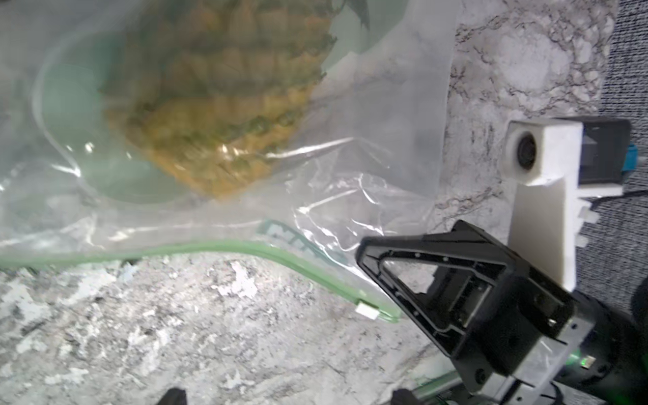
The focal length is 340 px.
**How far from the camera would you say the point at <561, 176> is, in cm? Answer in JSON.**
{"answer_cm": 18.2}

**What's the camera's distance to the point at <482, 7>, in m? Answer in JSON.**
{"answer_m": 0.330}

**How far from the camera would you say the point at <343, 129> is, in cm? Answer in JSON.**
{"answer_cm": 28.7}

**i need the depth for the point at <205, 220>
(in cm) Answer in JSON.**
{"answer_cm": 24.6}

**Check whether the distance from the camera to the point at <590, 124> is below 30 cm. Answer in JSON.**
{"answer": true}

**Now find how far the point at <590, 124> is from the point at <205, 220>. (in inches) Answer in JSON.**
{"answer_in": 9.0}

